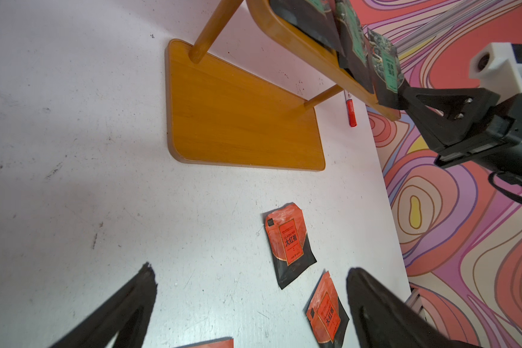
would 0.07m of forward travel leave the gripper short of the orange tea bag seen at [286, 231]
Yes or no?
Yes

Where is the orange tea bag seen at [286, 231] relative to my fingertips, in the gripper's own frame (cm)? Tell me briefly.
Move 4.9cm to the right, 11.2cm down and 14.5cm forward.

